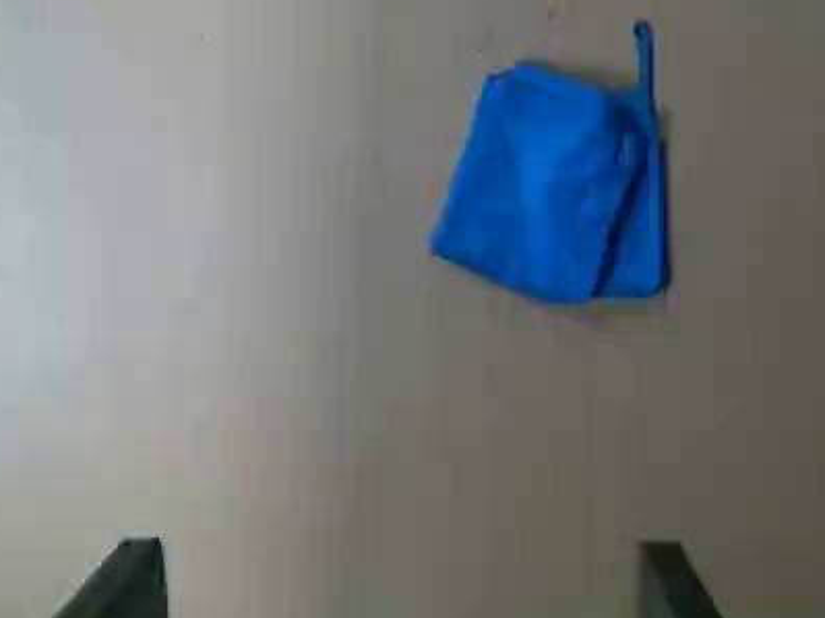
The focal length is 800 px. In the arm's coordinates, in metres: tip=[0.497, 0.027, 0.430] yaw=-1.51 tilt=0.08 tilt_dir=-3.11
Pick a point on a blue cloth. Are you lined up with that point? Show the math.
Blue cloth: at (553, 213)
Spot straight below the gripper: (442, 232)
Error right in the picture ~ 0.076 m
Error up in the picture ~ 0.014 m
Picture right, in the arm's axes = (cos(yaw), sin(yaw)) = (cos(-1.51), sin(-1.51)) = (0.061, -0.998)
Picture up, in the arm's axes = (-sin(yaw), cos(yaw)) = (0.998, 0.061)
Move = error right * picture right + error up * picture up = 0.076 * (0.061, -0.998) + 0.014 * (0.998, 0.061) = (0.019, -0.075) m
Target = tip + move = (0.497, 0.027) + (0.019, -0.075) = (0.516, -0.048) m
Length of the move = sqrt(0.019**2 + (-0.075)**2) = 0.077 m
Lined up (within 0.02 m)? 0.077 >= 0.02, so no
